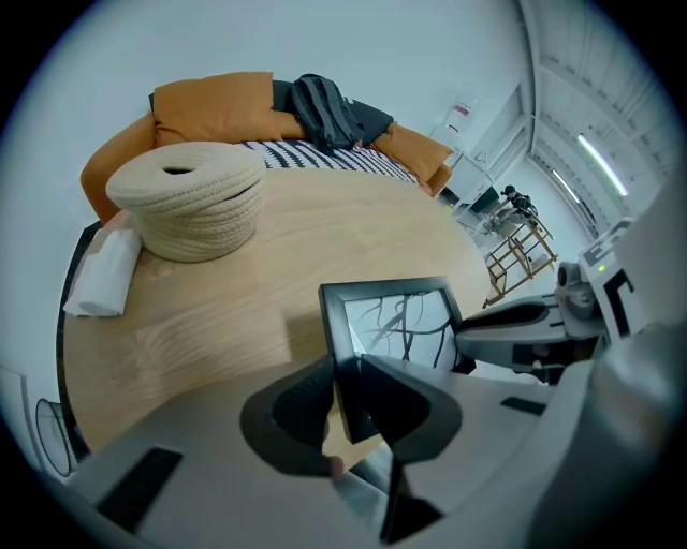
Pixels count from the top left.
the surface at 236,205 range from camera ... 12.6 centimeters
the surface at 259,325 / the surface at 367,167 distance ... 81.0 centimeters
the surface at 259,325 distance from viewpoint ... 15.1 centimeters
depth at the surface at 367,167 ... 68.7 centimeters
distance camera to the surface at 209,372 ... 11.1 centimeters
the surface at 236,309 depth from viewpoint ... 15.0 centimeters
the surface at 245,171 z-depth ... 12.2 centimeters
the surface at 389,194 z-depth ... 41.3 centimeters
